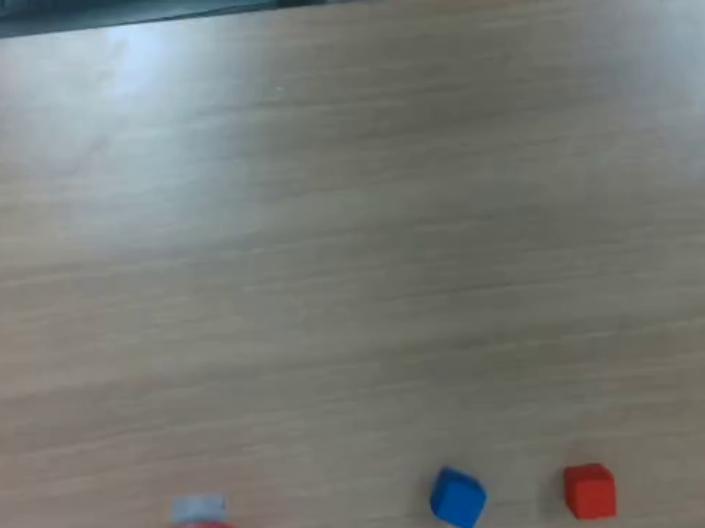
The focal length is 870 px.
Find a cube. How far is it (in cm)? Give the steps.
Pixel: (460, 498)
Endpoints: (434, 486), (481, 510)
Size in pixels = √((481 - 434)² + (510 - 486)²) = 53 px
Actual size ≈ 3.2 cm
Distance = focal length · actual size / size in pixels = 870 · 3.2 / 53 = 52.5 cm
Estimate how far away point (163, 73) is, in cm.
51.5
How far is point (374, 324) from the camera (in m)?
0.547
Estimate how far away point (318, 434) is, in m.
0.554
